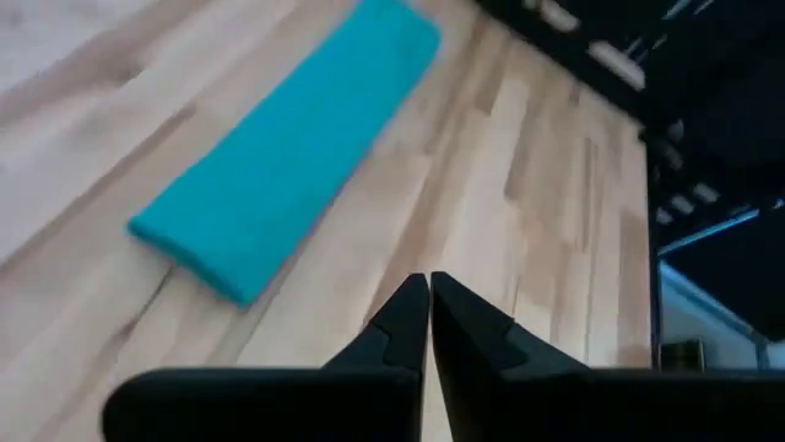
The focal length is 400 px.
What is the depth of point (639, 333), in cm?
45.3
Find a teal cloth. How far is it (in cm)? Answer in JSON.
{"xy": [229, 219], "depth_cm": 28.9}
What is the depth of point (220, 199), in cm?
29.3
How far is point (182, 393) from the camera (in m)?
0.035
